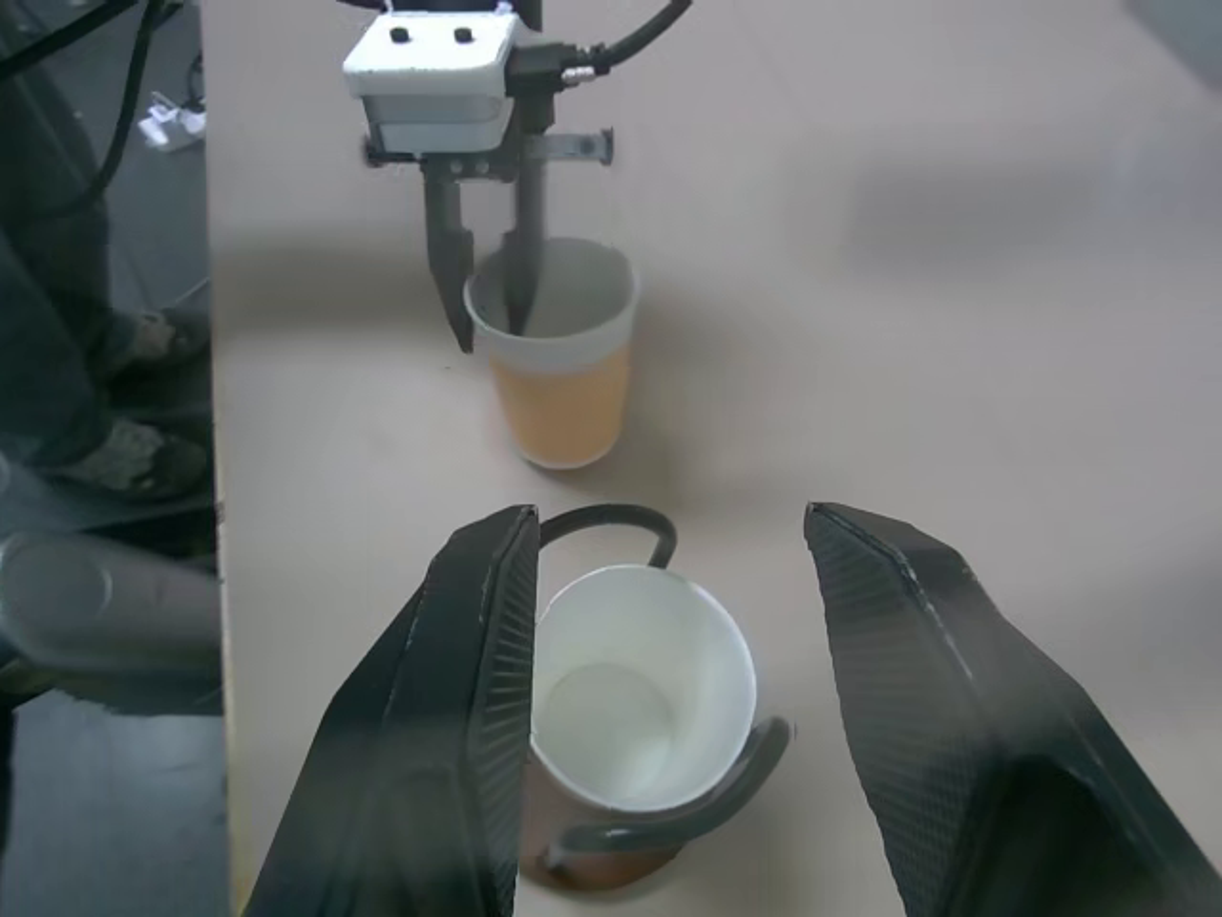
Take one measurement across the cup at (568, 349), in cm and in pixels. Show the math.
Real size ≈ 6.0 cm
Opposite edges: (495, 374), (633, 328)
Size in the image = √((633 − 495)² + (374 − 328)²) = 145 px
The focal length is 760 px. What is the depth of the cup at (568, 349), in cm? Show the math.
Distance from the camera = focal length × real size / size in the image = 760 × 6.0 / 145 = 31.4 cm
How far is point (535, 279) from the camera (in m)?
0.31
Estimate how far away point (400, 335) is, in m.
0.39
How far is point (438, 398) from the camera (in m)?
0.37
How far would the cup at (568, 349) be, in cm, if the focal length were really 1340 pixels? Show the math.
Distance from the camera = focal length × real size / size in the image = 1340 × 6.0 / 145 = 55.4 cm
